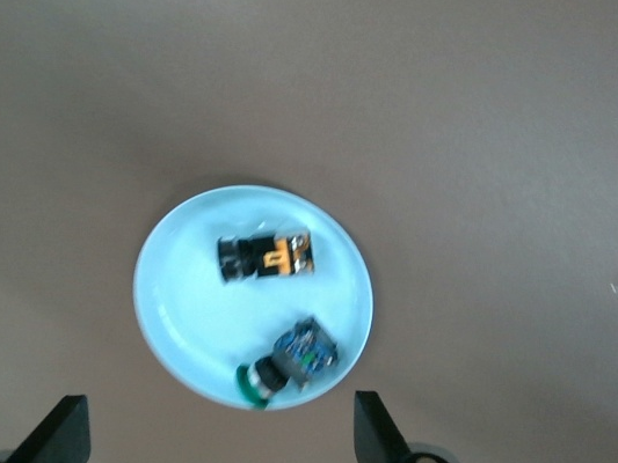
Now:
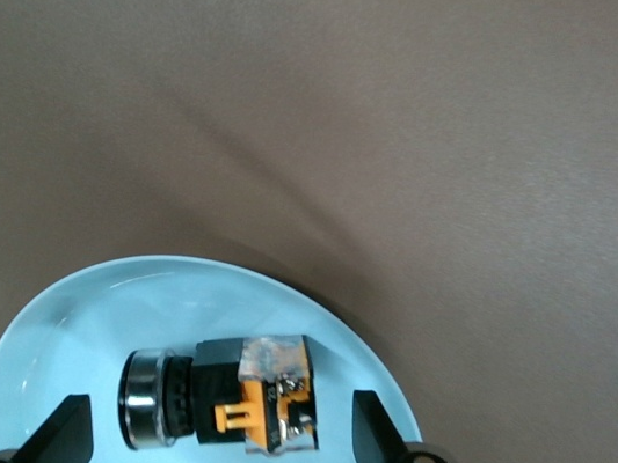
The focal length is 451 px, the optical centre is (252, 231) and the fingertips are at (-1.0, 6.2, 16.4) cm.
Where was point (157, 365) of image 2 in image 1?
[233, 242]
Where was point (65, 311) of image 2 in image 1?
[175, 227]
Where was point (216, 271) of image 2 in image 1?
[261, 194]
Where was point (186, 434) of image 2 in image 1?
[251, 272]
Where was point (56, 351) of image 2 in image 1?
[171, 248]
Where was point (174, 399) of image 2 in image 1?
[244, 256]
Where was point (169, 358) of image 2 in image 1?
[239, 239]
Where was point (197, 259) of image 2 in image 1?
[250, 187]
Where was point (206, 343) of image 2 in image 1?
[256, 234]
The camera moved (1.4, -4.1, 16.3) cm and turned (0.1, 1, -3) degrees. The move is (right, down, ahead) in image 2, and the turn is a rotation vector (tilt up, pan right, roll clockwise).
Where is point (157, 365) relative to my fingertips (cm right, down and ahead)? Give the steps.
Same point in image 1: (233, 242)
Lens distortion: small
With the camera's turn undone = (233, 242) rotated by (-0.1, -1, 3) degrees = (225, 242)
Parallax in y = 242 − 365 = -123 px
Pixels from centre = 242 − 231 = 11 px
Depth = (focal length × move down − pixels from centre × move ahead) / parallax = (451 × (-4.1) − 11 × 16.3) / (-123) = (-1849.1 − 179.3) / (-123) = -2028.4 / (-123) = 16.5 cm
Right of the camera = (x − centre x) × depth / focal length = (157 − 252) × 16.5 / 451 = -3.5 cm
Down from the camera = (y − centre y) × depth / focal length = (365 − 231) × 16.5 / 451 = 4.9 cm
From the fingertips = (right, down, depth) − fingertips = (-3.5, 4.9, 16.5) − (-1.0, 6.2, 16.4) = (-2.5, -1.3, 0.1) cm
Between the fingers? maybe
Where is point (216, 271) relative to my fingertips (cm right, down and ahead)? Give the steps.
Same point in image 1: (261, 194)
Lens distortion: small
With the camera's turn undone = (261, 194) rotated by (-0.1, -1, 3) degrees = (255, 195)
Parallax in y = 195 − 271 = -76 px
Pixels from centre = 195 − 231 = -36 px
Depth = (focal length × move down − pixels from centre × move ahead) / parallax = (451 × (-4.1) − (-36) × 16.3) / (-76) = (-1849.1 − (-586.8)) / (-76) = -1262.3 / (-76) = 16.6 cm
Right of the camera = (x − centre x) × depth / focal length = (216 − 252) × 16.6 / 451 = -1.3 cm
Down from the camera = (y − centre y) × depth / focal length = (271 − 231) × 16.6 / 451 = 1.5 cm
From the fingertips = (right, down, depth) − fingertips = (-1.3, 1.5, 16.6) − (-1.0, 6.2, 16.4) = (-0.3, -4.7, 0.2) cm
Between the fingers? no
